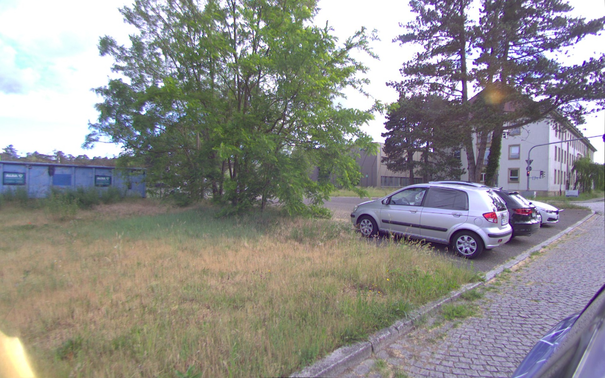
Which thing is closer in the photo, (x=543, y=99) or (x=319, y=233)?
(x=319, y=233)

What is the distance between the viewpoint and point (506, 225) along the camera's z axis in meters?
6.69

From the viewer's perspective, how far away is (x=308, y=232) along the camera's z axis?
7.89m

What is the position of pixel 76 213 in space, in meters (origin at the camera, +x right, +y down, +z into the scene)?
(-7.50, 0.90, 10.57)

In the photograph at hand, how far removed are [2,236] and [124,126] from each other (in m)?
4.45

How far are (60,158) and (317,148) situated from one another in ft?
41.2

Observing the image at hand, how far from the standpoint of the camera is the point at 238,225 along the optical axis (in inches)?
308

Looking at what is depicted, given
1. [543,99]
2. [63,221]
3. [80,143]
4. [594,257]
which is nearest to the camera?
[594,257]

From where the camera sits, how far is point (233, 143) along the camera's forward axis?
29.2ft

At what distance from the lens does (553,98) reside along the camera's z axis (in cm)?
1962

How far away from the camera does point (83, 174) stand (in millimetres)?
13810

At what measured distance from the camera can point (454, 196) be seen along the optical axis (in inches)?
270

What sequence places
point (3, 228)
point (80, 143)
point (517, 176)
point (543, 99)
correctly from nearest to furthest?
point (3, 228), point (80, 143), point (543, 99), point (517, 176)

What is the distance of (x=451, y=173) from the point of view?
48.7 metres

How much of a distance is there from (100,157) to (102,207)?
6.22 meters

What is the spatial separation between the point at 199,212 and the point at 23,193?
730 centimetres

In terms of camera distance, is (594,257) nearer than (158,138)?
Yes

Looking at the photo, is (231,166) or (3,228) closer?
(3,228)

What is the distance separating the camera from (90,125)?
13.3m

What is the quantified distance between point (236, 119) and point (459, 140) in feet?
61.8

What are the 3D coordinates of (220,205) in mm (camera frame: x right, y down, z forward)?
(-2917, 720, 11633)

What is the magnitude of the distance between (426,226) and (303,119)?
3755mm

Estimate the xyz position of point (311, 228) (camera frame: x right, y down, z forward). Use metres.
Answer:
(0.33, 1.03, 7.71)
